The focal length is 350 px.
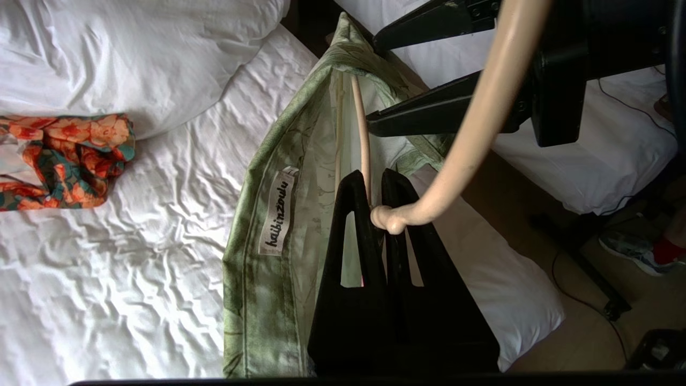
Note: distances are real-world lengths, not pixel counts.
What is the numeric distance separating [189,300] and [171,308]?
0.134ft

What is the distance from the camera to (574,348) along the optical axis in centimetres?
132.4

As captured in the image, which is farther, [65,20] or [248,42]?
[248,42]

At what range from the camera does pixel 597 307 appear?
4.555 ft

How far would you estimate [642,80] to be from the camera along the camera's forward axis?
112.9 cm

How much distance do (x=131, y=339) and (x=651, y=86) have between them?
5.410ft

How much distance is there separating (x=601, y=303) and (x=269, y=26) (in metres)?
1.64

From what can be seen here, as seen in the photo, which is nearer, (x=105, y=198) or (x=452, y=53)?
(x=105, y=198)

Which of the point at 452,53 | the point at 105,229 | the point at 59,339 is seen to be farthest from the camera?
the point at 452,53

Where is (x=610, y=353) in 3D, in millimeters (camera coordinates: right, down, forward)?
(1025, 582, 1318)

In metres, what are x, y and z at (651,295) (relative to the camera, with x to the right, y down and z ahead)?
(1.265, 0.386, 1.411)

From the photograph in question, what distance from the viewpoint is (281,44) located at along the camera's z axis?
1.17 meters

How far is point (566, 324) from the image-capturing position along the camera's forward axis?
4.472 feet

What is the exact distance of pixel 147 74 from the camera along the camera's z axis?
2.893 ft

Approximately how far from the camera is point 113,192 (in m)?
0.89

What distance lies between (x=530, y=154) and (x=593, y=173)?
0.20 m

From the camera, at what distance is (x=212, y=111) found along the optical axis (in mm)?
1024

